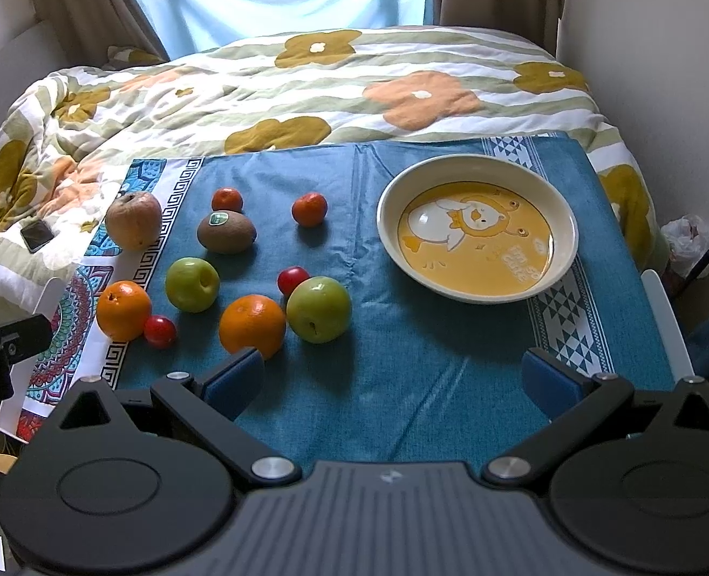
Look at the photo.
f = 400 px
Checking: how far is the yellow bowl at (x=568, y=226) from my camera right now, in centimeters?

35.9 cm

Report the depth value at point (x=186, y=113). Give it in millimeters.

994 mm

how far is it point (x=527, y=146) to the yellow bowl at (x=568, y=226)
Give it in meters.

0.172 m

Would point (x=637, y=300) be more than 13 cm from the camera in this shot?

yep

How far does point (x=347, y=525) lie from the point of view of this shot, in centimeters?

4.8 cm

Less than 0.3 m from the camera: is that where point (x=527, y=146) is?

nope

